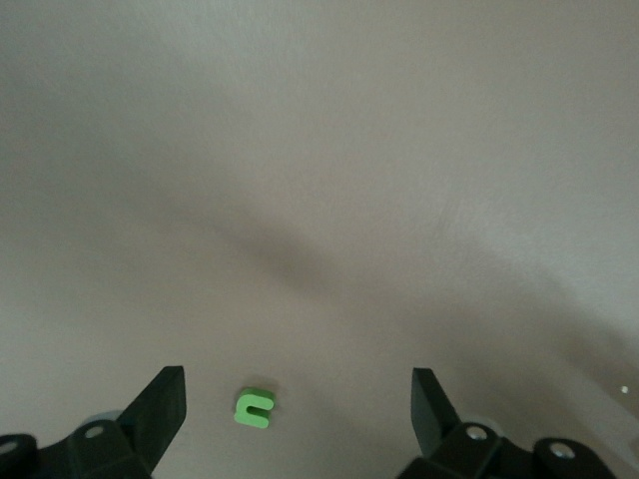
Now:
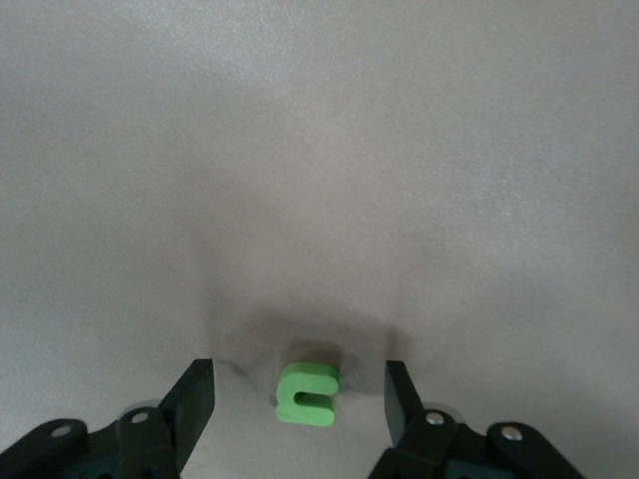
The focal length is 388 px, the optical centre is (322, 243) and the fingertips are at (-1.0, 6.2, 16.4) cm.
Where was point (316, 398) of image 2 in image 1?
[260, 410]
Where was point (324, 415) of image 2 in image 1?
[263, 421]
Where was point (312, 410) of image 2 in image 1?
[256, 418]
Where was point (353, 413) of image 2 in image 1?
[282, 422]
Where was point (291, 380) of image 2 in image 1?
[245, 398]
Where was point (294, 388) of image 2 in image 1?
[246, 403]
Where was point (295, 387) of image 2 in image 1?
[247, 403]
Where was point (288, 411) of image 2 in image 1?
[242, 417]
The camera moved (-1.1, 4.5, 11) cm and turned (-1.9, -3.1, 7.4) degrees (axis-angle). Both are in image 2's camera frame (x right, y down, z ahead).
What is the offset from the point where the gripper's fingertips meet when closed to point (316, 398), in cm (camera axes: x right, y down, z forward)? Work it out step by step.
In image 1: (260, 410)
Lens distortion: small, but the shift is too small to rely on once the turn is undone
Depth by eye ≈ 15.5 cm
Right of the camera = (x - centre x) × depth / focal length = (316 - 322) × 15.5 / 388 = -0.2 cm
Down from the camera = (y - centre y) × depth / focal length = (398 - 243) × 15.5 / 388 = 6.2 cm
Offset = (right, down, depth) - fingertips = (-0.2, 6.2, 15.5) - (-1.0, 6.2, 16.4) = (0.8, 0.0, -0.9) cm
Is that point where the fingertips would close? yes
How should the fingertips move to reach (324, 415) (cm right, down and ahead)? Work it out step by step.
In image 1: (263, 421)
Lens distortion: small
Without the rotation = (263, 421) rotated by (1.9, 3.1, -7.4) degrees = (307, 409)
Shift in x = 307 - 324 = -17 px
Pixels from centre = 307 - 322 = -15 px
Depth = (focal length × move right - pixels from centre × move ahead) / shift = (388 × (-1.1) - (-15) × 11) / (-17) = (-426.8 - (-165)) / (-17) = -261.8 / (-17) = 15.4 cm
Right of the camera = (x - centre x) × depth / focal length = (324 - 322) × 15.4 / 388 = 0.1 cm
Down from the camera = (y - centre y) × depth / focal length = (415 - 243) × 15.4 / 388 = 6.8 cm
Offset = (right, down, depth) - fingertips = (0.1, 6.8, 15.4) - (-1.0, 6.2, 16.4) = (1.1, 0.6, -1.0) cm
Is that point where the fingertips would close? yes
